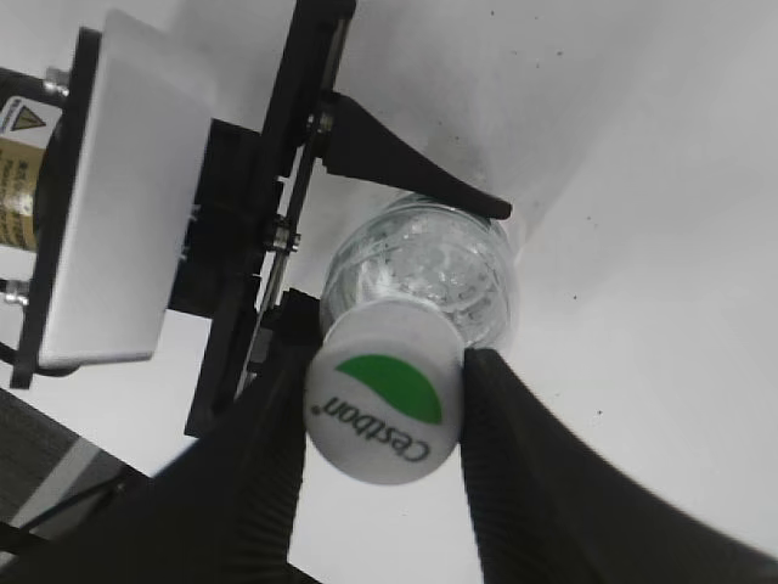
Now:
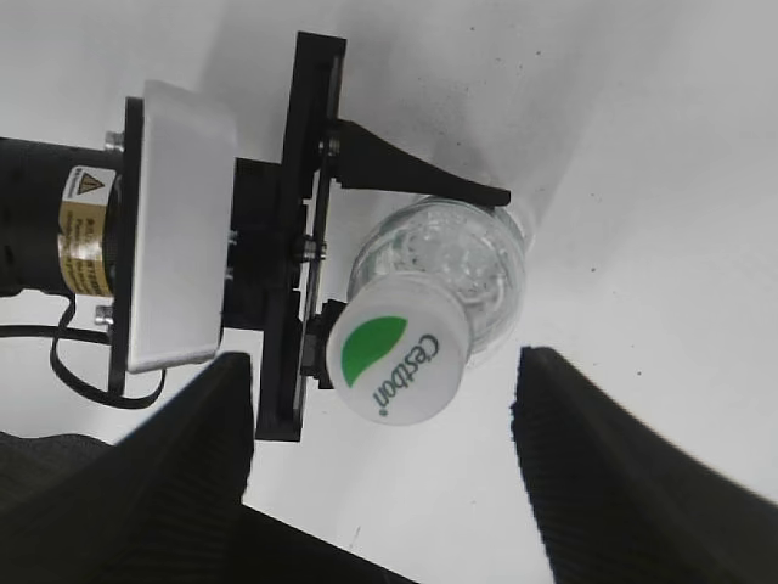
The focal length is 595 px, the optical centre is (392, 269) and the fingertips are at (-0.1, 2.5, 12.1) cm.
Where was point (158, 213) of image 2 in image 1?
[103, 177]
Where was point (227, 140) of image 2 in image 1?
[202, 102]
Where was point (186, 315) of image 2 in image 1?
[122, 309]
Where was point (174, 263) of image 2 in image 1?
[114, 243]
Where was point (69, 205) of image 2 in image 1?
[1, 141]
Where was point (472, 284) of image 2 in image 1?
[460, 307]
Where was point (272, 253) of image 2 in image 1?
[237, 237]
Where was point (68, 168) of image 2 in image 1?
[6, 97]
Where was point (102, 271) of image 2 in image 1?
[31, 226]
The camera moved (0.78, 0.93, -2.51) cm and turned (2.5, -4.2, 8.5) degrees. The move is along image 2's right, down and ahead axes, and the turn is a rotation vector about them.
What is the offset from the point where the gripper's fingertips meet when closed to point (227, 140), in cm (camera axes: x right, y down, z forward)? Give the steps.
Match in image 1: (202, 102)
Lens distortion: small
Corrected for the turn = (202, 102) rotated by (-2.5, 4.2, -8.5) degrees = (231, 159)
Parallax in y = 159 - 140 = 19 px
Pixels from centre = 159 - 269 = -110 px
Depth = (focal length * move down - pixels from centre * move ahead) / parallax = (595 * 0.93 - (-110) * (-2.51)) / 19 = (553.35 - 276.1) / 19 = 277.25 / 19 = 14.6 cm
Right of the camera = (x - centre x) * depth / focal length = (227 - 392) * 14.6 / 595 = -4.0 cm
Down from the camera = (y - centre y) * depth / focal length = (140 - 269) * 14.6 / 595 = -3.2 cm
Offset = (right, down, depth) - fingertips = (-4.0, -3.2, 14.6) - (-0.1, 2.5, 12.1) = (-3.9, -5.7, 2.5) cm
Between the fingers? no
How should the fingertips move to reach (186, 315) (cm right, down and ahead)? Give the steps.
Match in image 1: (122, 309)
Lens distortion: small
Corrected for the turn = (122, 309) rotated by (-2.5, 4.2, -8.5) degrees = (182, 369)
Parallax in y = 369 - 315 = 54 px
Pixels from centre = 369 - 269 = 100 px
Depth = (focal length * move down - pixels from centre * move ahead) / parallax = (595 * 0.93 - 100 * (-2.51)) / 54 = (553.35 - (-251)) / 54 = 804.35 / 54 = 14.9 cm
Right of the camera = (x - centre x) * depth / focal length = (186 - 392) * 14.9 / 595 = -5.2 cm
Down from the camera = (y - centre y) * depth / focal length = (315 - 269) * 14.9 / 595 = 1.2 cm
Offset = (right, down, depth) - fingertips = (-5.2, 1.2, 14.9) - (-0.1, 2.5, 12.1) = (-5.1, -1.3, 2.8) cm
Between the fingers? no
